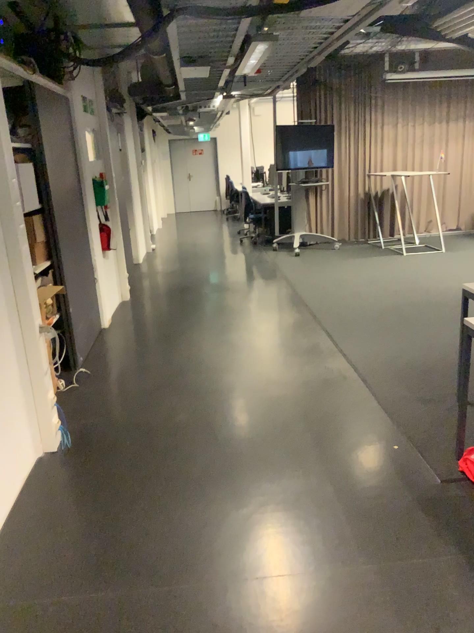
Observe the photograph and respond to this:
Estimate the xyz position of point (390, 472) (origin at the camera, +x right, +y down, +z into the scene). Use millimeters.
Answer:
(741, 781, 2531)

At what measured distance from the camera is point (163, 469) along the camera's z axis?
2664mm

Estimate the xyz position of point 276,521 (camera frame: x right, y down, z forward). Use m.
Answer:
(0.17, 0.90, 2.25)

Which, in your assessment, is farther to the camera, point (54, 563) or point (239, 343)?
point (239, 343)

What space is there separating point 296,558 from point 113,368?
2.31 m

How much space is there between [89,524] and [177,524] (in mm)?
392

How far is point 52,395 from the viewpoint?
2883 millimetres

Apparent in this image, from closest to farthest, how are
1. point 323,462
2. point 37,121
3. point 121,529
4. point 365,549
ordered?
point 365,549 → point 121,529 → point 323,462 → point 37,121

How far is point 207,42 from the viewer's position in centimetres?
290

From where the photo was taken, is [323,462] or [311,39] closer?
[323,462]

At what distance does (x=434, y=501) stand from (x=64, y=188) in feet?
10.6

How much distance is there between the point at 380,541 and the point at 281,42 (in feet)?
9.26

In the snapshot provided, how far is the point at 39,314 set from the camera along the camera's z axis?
3047mm

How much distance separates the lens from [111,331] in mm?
4793

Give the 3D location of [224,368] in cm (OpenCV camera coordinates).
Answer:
(-8, 43, 387)

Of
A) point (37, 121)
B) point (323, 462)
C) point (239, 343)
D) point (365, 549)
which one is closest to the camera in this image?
point (365, 549)

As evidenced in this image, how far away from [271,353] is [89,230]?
206 cm

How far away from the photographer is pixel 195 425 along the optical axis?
3.09 metres

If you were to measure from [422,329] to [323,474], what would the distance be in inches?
91.7

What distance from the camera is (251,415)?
3.17 metres

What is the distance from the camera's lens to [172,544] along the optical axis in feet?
7.06

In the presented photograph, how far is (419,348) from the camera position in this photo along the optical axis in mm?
4031
